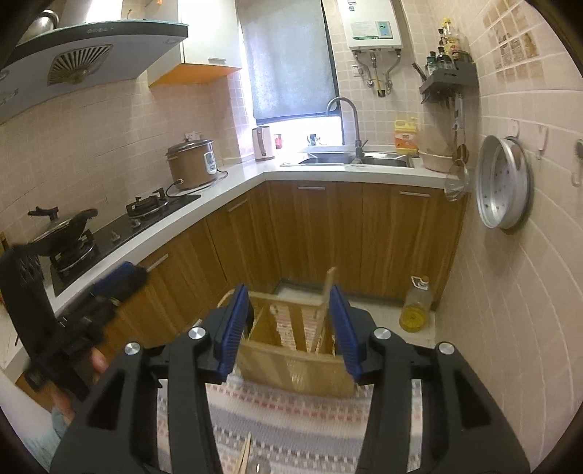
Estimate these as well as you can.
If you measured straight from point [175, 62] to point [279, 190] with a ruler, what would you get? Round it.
94 centimetres.

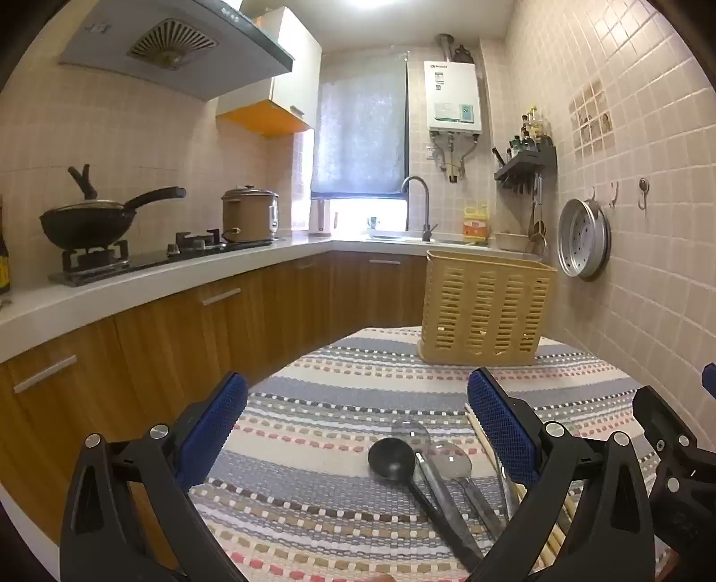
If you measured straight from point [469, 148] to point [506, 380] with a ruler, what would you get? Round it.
165 centimetres.

